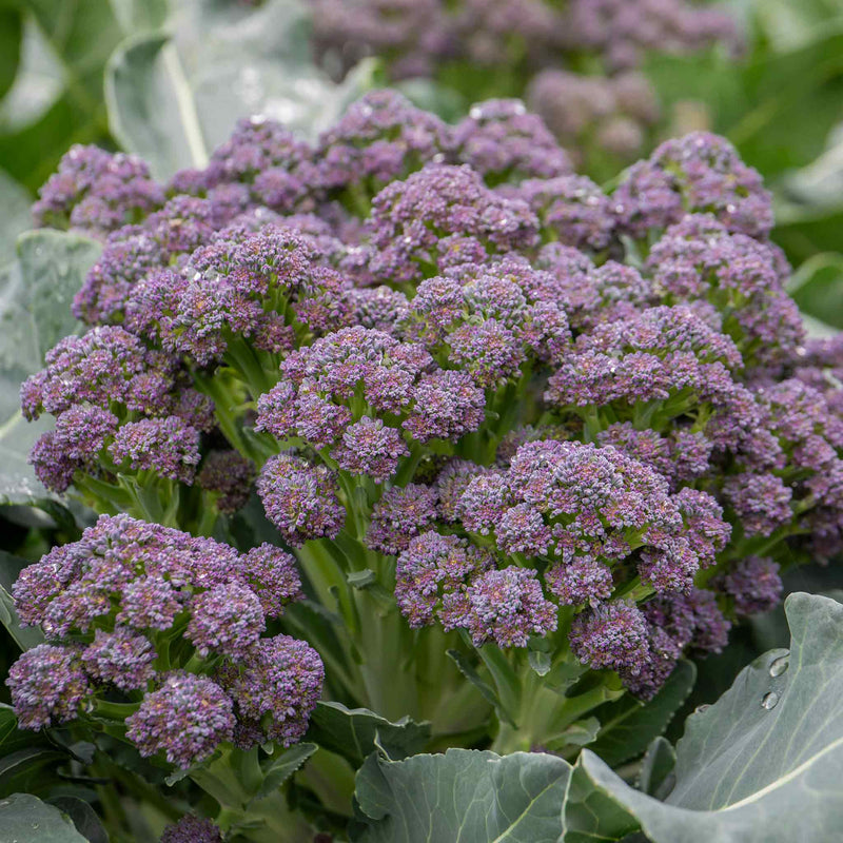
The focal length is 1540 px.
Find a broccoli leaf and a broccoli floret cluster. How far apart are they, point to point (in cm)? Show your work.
Broccoli leaf: at (365, 732), depth ~ 36.0 cm
Broccoli floret cluster: at (165, 642), depth ~ 33.5 cm
Gap across the image ~ 4.9 cm
Depth gap = 36.0 - 33.5 = 2.5 cm
Total distance = sqrt(gap across the image**2 + depth gap**2) = sqrt(4.9**2 + 2.5**2) = 5.5 cm
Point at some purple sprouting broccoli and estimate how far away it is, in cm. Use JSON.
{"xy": [428, 411], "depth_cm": 33.9}
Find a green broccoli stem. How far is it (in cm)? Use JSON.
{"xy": [386, 642], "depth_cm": 37.6}
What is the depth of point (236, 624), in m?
0.326
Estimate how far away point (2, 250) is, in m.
0.554
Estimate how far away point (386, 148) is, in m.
0.424
